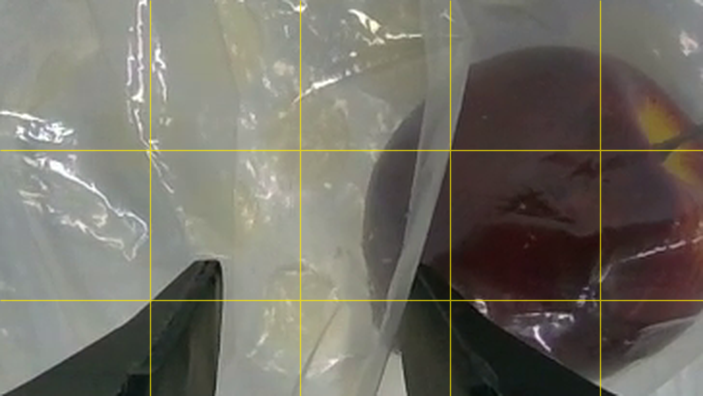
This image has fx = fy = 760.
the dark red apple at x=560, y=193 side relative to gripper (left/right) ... right
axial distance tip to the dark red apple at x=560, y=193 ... 0.02 m
